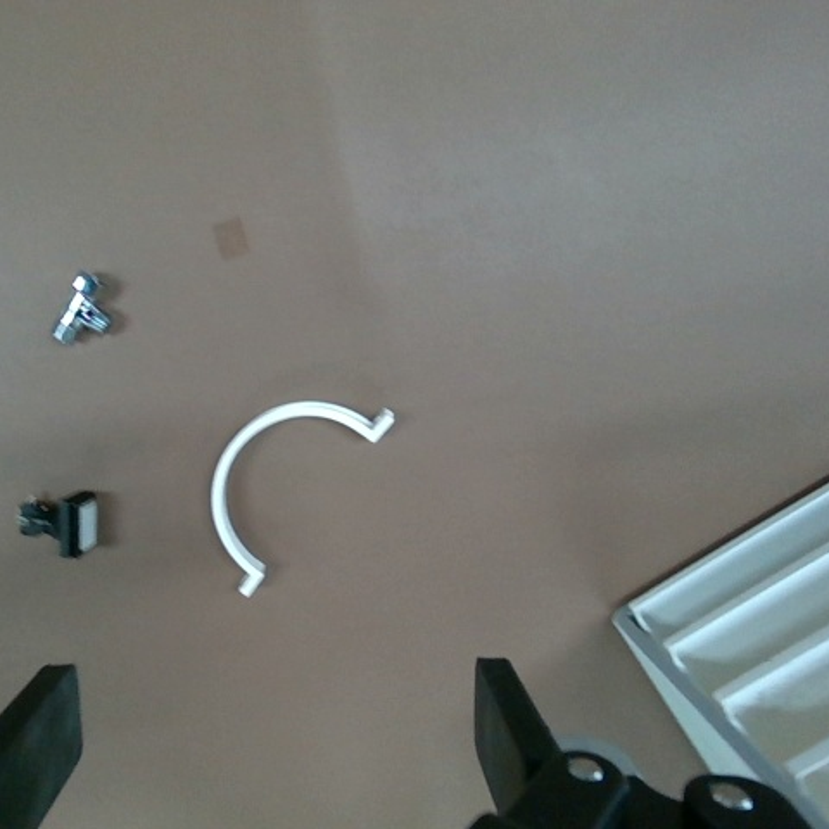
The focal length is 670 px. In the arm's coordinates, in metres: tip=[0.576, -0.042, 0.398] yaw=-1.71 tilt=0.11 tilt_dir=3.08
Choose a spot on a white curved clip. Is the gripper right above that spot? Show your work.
White curved clip: at (373, 430)
Where the gripper would land: (306, 401)
Gap right in the picture ≈ 0.055 m
Gap up in the picture ≈ -0.023 m
Picture right, in the arm's axes = (cos(yaw), sin(yaw)) = (cos(-1.71), sin(-1.71)) = (-0.139, -0.990)
Picture up, in the arm's axes = (-sin(yaw), cos(yaw)) = (0.990, -0.139)
Move = gap right · picture right + gap up · picture up = 0.055 · (-0.139, -0.990) + (-0.023) · (0.990, -0.139) = (-0.030, -0.051) m
Goal = tip + move = (0.576, -0.042) + (-0.030, -0.051) = (0.546, -0.093) m
Length of the move = √((-0.030)² + (-0.051)²) = 0.059 m
Lined up (within 0.02 m)? 0.059 ≥ 0.02, so no
